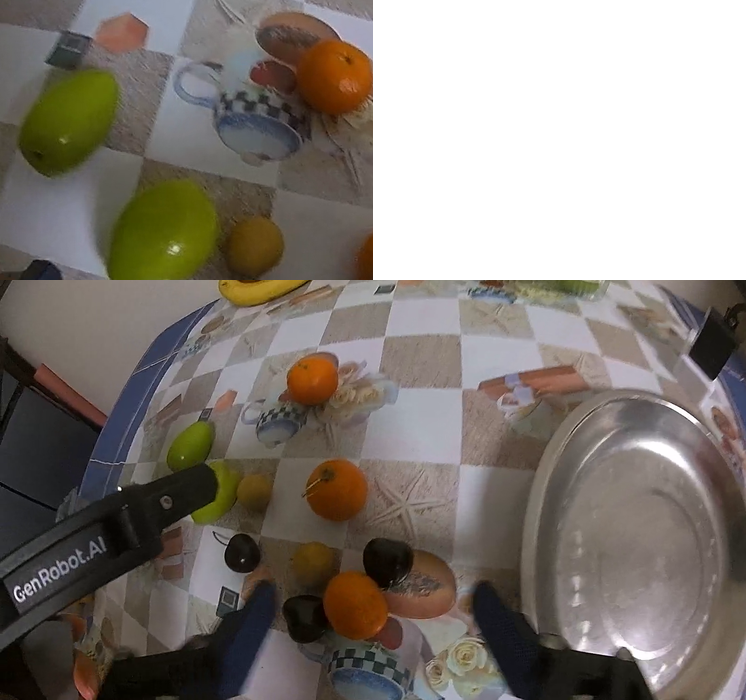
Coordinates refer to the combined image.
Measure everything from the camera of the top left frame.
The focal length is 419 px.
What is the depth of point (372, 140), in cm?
21.4
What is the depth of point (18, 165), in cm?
19.4
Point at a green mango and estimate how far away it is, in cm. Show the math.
Position in the image: (164, 237)
Edge pixels: (107, 251), (218, 218)
Size in the image = √((218 - 107)² + (251 - 218)²) = 116 px
True size ≈ 4.6 cm
Distance from the camera = focal length · true size / size in the image = 419 · 4.6 / 116 = 16.6 cm
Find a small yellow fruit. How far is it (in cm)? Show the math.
Position in the image: (255, 247)
Edge pixels: (228, 270), (275, 223)
Size in the image = √((275 - 228)² + (270 - 223)²) = 66 px
True size ≈ 2.8 cm
Distance from the camera = focal length · true size / size in the image = 419 · 2.8 / 66 = 17.8 cm
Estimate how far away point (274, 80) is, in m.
0.223
